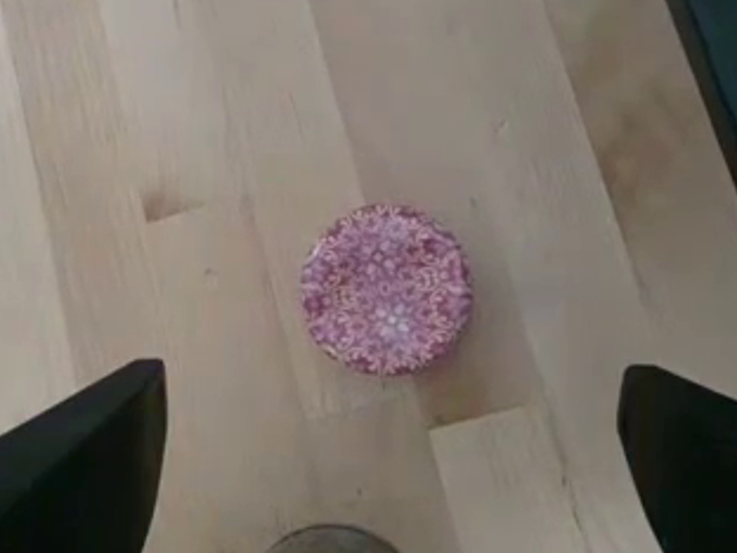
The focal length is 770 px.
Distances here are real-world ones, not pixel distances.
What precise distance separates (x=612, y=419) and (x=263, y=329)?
0.142 m

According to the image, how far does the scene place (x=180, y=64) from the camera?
0.336 m

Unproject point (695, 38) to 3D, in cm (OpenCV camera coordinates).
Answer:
(7.4, -5.4, 17.7)

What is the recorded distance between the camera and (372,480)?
30.5 centimetres

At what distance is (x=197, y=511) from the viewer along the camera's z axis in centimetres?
31.3

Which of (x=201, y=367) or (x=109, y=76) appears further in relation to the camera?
(x=109, y=76)

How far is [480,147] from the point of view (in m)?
0.314

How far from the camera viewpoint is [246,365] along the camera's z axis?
317mm

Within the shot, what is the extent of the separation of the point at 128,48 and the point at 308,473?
204 millimetres

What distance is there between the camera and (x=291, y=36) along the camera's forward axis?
331 millimetres

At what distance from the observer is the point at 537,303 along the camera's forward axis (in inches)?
11.98

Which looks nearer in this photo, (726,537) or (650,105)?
(726,537)

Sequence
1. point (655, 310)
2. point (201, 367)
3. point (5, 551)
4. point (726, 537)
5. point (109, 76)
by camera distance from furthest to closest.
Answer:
point (109, 76) > point (201, 367) > point (655, 310) > point (726, 537) > point (5, 551)

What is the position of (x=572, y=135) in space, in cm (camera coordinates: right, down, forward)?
(8.1, -5.6, 31.0)

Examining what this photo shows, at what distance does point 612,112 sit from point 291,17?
0.463ft

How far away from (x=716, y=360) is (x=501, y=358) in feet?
0.260

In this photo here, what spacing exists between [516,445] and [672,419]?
0.211 metres

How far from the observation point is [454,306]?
271 mm

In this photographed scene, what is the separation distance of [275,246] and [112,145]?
0.090m

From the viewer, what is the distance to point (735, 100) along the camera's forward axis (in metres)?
0.171

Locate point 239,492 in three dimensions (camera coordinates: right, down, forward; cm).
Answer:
(-5.3, 8.8, 31.2)

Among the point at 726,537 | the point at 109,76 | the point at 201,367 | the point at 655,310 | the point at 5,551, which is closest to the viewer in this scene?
the point at 5,551

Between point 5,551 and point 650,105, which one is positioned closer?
point 5,551
